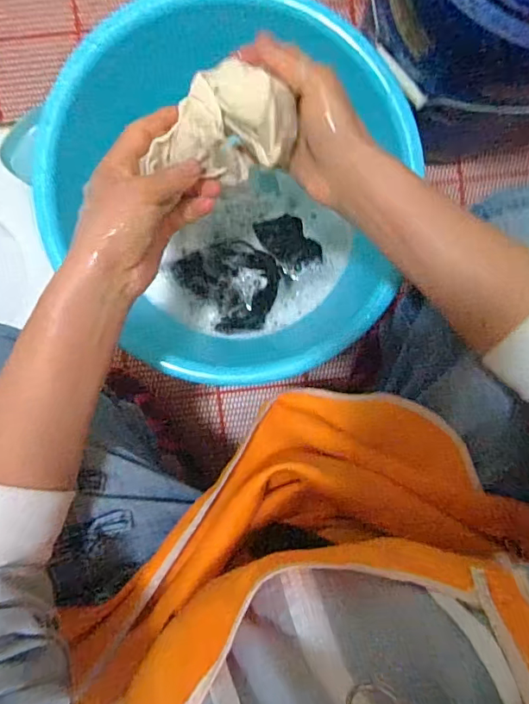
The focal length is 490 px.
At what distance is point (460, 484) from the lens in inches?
14.70

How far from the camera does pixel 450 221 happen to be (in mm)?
311

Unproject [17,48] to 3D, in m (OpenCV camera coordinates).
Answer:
(-0.394, -0.485, 0.813)

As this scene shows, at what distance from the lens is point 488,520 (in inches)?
14.20

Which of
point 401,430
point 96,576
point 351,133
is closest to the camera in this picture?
point 351,133

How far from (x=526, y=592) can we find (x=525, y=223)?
0.839ft

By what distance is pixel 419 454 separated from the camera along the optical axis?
390 millimetres

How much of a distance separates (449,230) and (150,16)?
326 mm

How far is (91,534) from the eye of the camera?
0.36 meters

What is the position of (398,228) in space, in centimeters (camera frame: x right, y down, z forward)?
(8.9, -8.2, 32.9)

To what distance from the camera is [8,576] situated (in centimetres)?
26.6

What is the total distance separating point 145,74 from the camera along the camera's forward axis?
0.46m

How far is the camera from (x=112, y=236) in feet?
1.02

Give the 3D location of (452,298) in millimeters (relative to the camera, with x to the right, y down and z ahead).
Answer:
(124, -35, 322)

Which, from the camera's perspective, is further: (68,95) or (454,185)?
(454,185)

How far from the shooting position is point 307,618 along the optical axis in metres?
0.23

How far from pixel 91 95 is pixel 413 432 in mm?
408

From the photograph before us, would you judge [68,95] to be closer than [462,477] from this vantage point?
No

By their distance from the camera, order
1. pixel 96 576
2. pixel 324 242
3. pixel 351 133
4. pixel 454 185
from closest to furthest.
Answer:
pixel 351 133 → pixel 96 576 → pixel 324 242 → pixel 454 185

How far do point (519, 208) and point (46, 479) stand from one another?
0.38m

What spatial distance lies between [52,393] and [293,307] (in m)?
0.32
